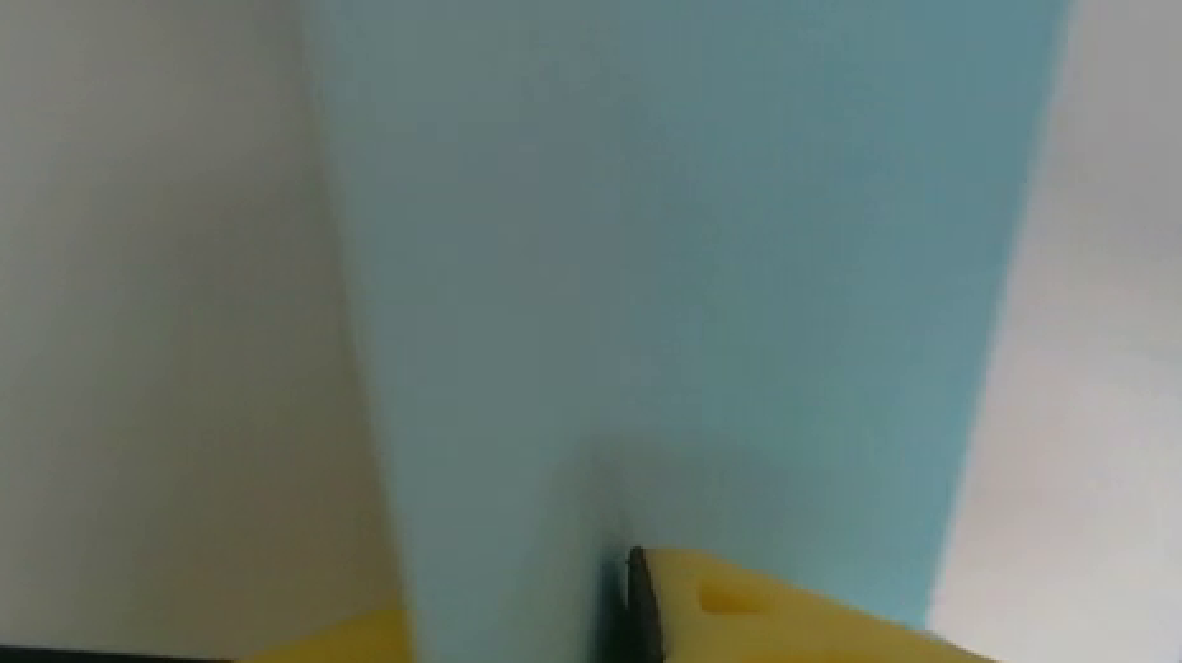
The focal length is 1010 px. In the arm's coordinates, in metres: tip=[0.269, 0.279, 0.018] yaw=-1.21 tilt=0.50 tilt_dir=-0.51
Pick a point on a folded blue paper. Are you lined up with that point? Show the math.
Folded blue paper: at (707, 123)
Where the gripper would land: (562, 559)
Error right in the picture: about 0.017 m
Error up in the picture: about 0.044 m
Picture right, in the arm's axes = (cos(yaw), sin(yaw)) = (cos(-1.21), sin(-1.21)) = (0.353, -0.936)
Picture up, in the arm's axes = (-sin(yaw), cos(yaw)) = (0.936, 0.353)
Move = error right * picture right + error up * picture up = 0.017 * (0.353, -0.936) + 0.044 * (0.936, 0.353) = (0.047, 0.000) m
Target = tip + move = (0.269, 0.279) + (0.047, 0.000) = (0.316, 0.279) m
Length of the move = sqrt(0.047^2 + 0.000^2) = 0.047 m
Lined up (within 0.02 m)? 0.047 >= 0.02, so no
